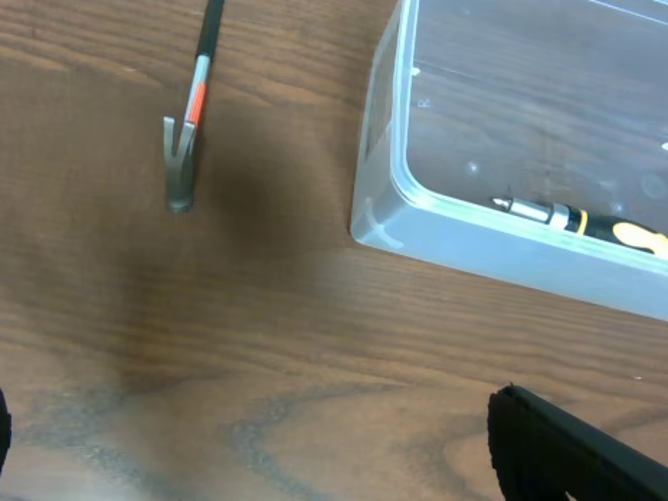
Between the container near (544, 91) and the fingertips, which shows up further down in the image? The fingertips
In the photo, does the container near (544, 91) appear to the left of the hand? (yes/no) No
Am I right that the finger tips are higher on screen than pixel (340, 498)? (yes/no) Yes
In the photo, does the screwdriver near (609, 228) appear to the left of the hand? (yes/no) No
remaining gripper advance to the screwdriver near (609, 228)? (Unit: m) 0.214
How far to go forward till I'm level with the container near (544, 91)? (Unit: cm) 31.7
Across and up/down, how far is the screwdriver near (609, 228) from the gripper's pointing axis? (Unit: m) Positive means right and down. 0.232, 0.056
